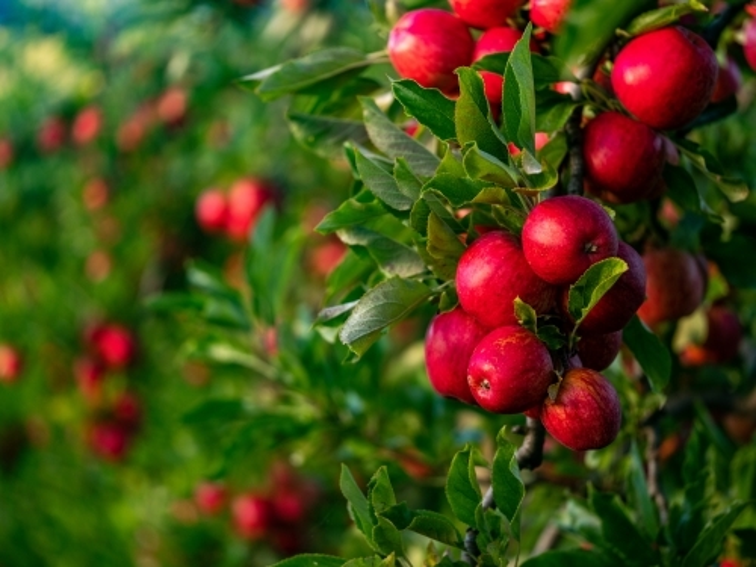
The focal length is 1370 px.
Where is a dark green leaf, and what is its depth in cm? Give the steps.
Location: (381, 312)
Edge pixels: (343, 342), (419, 281)
Apparent size = √((419 − 343)² + (342 − 281)²) = 97 px
Real size ≈ 6.2 cm
Distance from the camera = focal length × real size ÷ apparent size = 1370 × 6.2 ÷ 97 = 87.6 cm
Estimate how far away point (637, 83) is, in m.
0.895
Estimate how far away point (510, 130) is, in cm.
85.8
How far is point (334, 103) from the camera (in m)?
1.092
